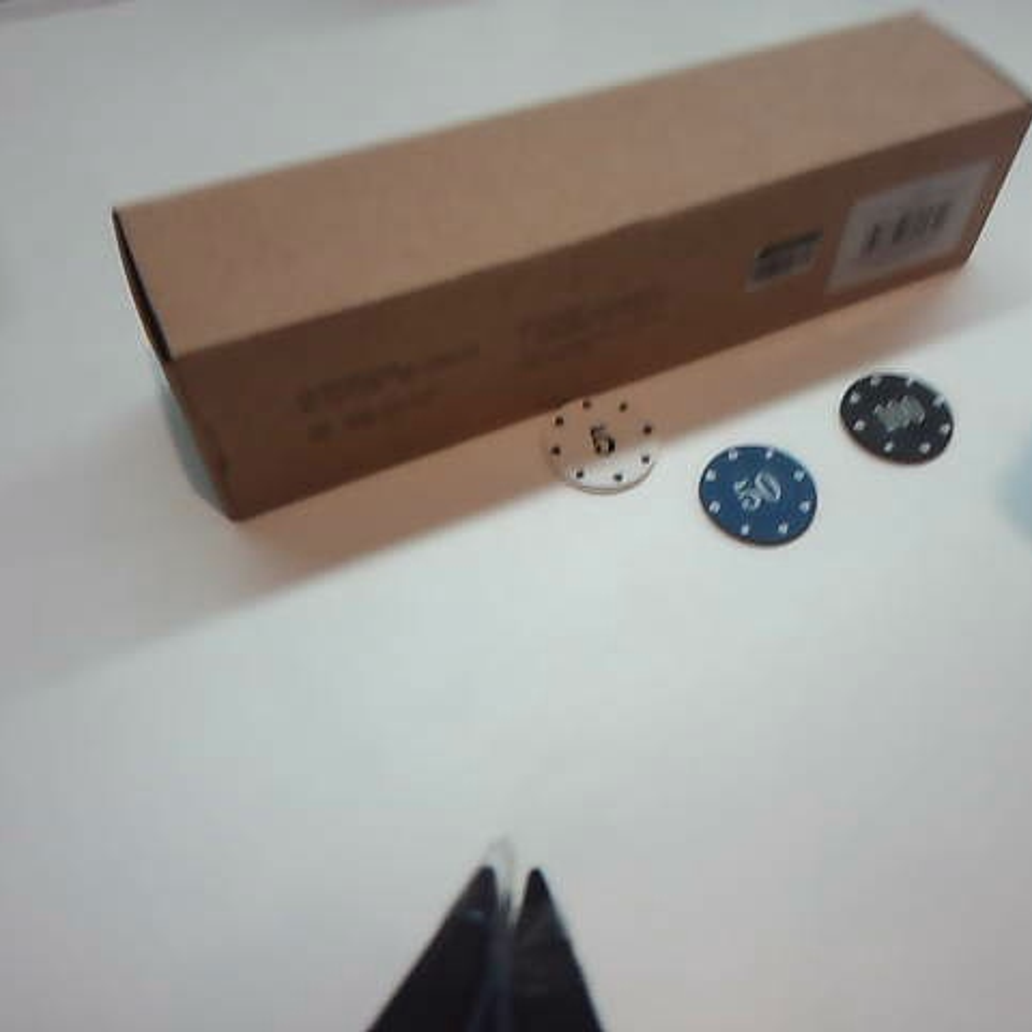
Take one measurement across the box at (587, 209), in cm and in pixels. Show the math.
Physical size ≈ 9.1 cm
Edge pixels: (550, 104), (646, 376)
Size in pixels = √((646 − 550)² + (376 − 104)²) = 288 px
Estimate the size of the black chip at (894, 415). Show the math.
Physical size ≈ 3.7 cm
Edge pixels: (848, 392), (946, 441)
Size in pixels = √((946 − 848)² + (441 − 392)²) = 110 px
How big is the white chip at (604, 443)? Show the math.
Physical size ≈ 3.7 cm
Edge pixels: (549, 457), (655, 431)
Size in pixels = √((655 − 549)² + (457 − 431)²) = 109 px
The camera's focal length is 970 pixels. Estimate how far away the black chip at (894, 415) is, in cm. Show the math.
Depth = focal length × physical size ÷ size in pixels = 970 × 3.7 ÷ 110 = 32.6 cm
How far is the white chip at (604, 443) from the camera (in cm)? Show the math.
Depth = focal length × physical size ÷ size in pixels = 970 × 3.7 ÷ 109 = 32.9 cm
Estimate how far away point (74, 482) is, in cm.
29.7
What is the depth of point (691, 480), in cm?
31.5
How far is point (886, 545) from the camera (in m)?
0.31
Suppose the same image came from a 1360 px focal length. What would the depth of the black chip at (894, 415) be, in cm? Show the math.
Depth = focal length × physical size ÷ size in pixels = 1360 × 3.7 ÷ 110 = 45.7 cm
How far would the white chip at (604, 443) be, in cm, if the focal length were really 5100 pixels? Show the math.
Depth = focal length × physical size ÷ size in pixels = 5100 × 3.7 ÷ 109 = 173.1 cm
